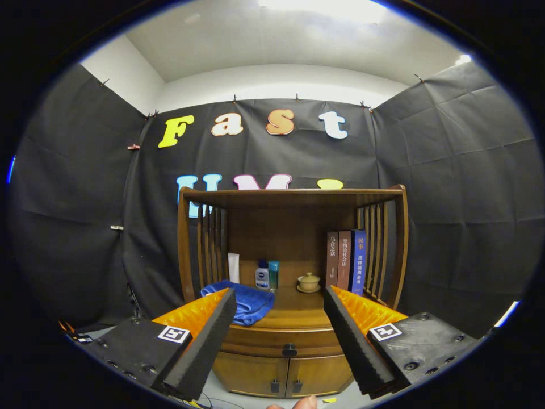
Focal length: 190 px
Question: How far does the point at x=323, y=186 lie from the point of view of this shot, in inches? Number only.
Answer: 42.9

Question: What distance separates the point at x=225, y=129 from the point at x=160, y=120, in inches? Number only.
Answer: 26.7

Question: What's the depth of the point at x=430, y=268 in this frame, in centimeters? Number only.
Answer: 64.4

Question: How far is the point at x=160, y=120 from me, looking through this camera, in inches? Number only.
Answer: 48.8

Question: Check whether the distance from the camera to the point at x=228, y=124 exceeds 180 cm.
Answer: no

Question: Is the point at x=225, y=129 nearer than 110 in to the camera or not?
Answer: yes

